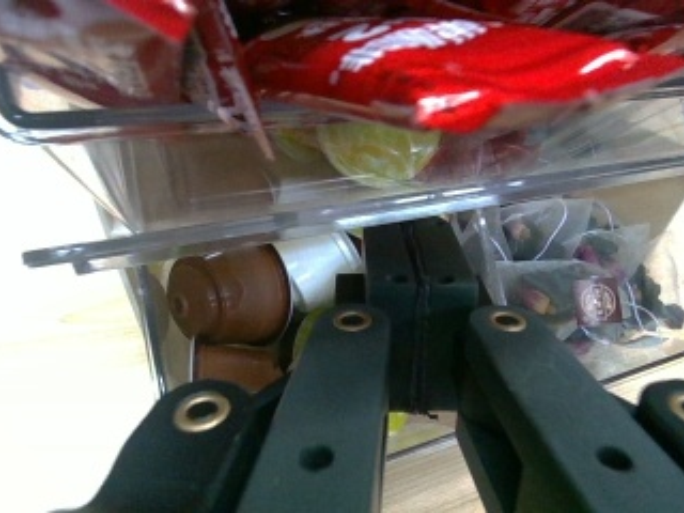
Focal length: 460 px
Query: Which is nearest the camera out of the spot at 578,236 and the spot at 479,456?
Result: The spot at 479,456.
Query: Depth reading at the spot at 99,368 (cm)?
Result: 24.1 cm.
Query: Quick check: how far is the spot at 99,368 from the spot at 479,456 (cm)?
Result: 22.4 cm.
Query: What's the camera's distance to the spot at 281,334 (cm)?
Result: 18.8 cm.
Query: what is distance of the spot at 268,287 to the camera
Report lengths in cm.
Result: 18.1 cm.
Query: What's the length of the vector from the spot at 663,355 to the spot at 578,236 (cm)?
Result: 6.8 cm.
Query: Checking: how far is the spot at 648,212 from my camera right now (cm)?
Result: 23.1 cm.
